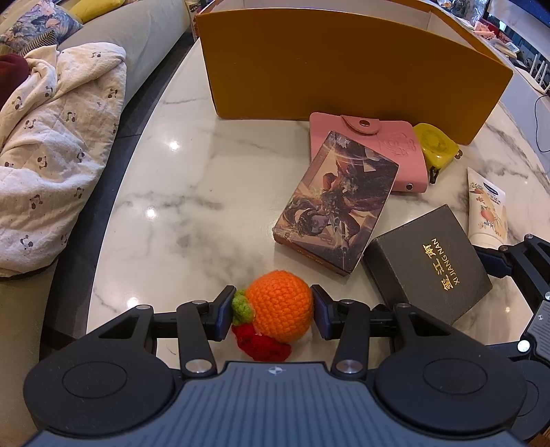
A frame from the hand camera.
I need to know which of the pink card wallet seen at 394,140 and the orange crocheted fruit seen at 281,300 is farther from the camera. The pink card wallet
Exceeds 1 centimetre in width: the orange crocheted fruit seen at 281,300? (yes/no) Yes
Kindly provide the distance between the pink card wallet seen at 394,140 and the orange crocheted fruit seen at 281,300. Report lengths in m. 0.169 metres
